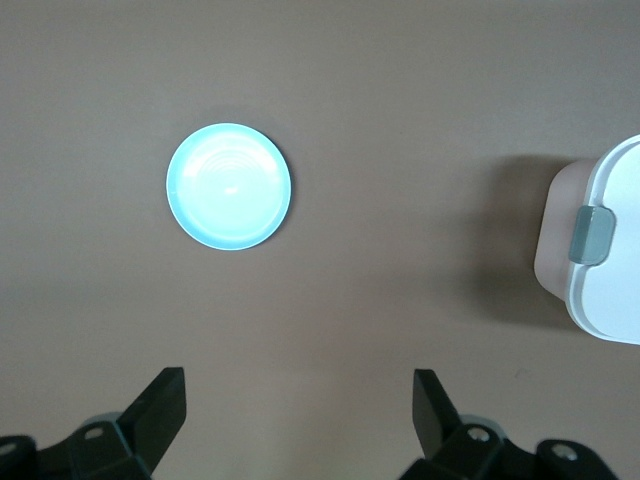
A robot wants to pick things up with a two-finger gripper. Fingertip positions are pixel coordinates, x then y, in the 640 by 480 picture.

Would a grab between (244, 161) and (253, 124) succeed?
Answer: Yes

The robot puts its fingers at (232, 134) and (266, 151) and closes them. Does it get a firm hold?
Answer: No

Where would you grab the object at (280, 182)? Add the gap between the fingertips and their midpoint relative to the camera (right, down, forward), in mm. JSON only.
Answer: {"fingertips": [[223, 118], [227, 159]], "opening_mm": 58, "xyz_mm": [-144, -155, 569]}

